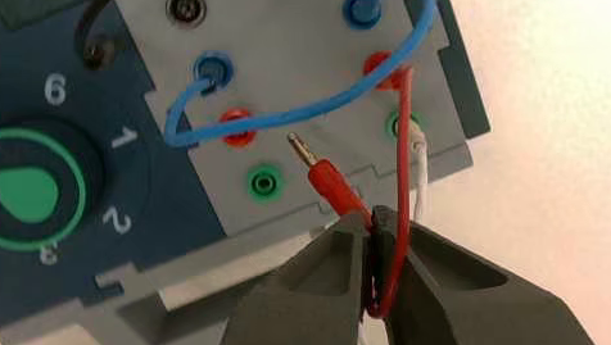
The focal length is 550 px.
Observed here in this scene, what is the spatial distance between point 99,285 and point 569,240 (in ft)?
0.832

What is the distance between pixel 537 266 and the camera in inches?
12.60

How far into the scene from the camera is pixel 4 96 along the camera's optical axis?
0.634 feet

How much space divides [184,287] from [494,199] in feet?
0.570

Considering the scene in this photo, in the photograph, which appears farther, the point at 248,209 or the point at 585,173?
the point at 585,173

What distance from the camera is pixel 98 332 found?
0.222m

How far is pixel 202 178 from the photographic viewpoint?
20.5 centimetres

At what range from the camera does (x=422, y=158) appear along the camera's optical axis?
194 millimetres

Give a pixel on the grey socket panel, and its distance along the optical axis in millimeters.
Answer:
(297,18), 188 millimeters

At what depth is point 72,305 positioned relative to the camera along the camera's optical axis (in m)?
0.218

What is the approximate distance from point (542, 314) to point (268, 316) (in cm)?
3.9

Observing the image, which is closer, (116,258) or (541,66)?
(116,258)

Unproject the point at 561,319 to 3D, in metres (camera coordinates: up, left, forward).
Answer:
(-0.021, -0.036, 0.077)

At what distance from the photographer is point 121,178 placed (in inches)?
8.03

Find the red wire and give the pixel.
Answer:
[404,169]

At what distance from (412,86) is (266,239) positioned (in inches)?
3.16

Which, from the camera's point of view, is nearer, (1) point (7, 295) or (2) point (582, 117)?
(1) point (7, 295)

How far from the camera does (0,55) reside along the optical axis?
0.189 meters

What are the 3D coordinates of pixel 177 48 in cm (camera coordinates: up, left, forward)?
(4.4, 4.4, 19.0)
